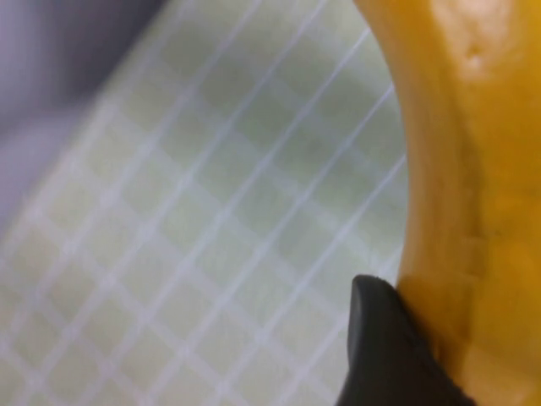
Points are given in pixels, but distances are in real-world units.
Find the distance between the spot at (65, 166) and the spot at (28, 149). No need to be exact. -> 0.04 metres
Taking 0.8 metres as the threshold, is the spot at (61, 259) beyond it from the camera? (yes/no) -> No
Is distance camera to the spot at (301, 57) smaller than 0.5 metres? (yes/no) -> Yes
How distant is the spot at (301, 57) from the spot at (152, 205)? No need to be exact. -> 0.16 metres
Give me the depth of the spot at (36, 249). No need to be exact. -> 0.42 metres
